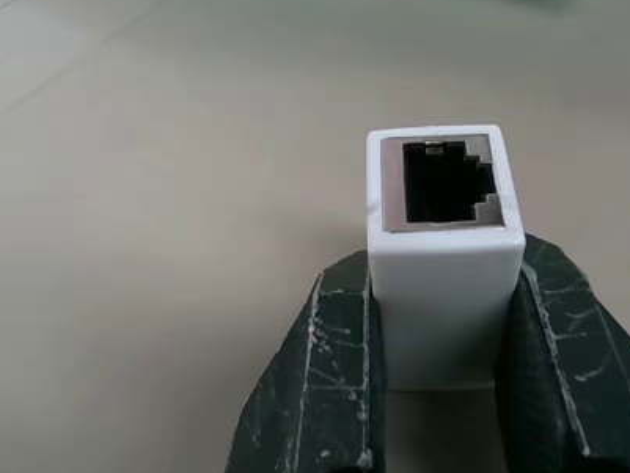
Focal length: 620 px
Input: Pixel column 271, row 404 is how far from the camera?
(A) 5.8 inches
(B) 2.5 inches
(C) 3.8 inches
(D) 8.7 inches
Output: B
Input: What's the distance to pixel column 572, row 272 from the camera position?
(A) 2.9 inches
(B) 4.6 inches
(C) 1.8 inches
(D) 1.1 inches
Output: A
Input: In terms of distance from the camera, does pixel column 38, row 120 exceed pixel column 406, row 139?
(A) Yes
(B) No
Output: A
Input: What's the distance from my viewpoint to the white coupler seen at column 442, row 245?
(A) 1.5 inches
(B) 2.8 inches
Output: B
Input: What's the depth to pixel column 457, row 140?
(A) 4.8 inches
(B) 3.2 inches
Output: B
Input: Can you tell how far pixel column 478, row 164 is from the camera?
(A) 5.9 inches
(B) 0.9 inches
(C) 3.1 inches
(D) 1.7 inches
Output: C
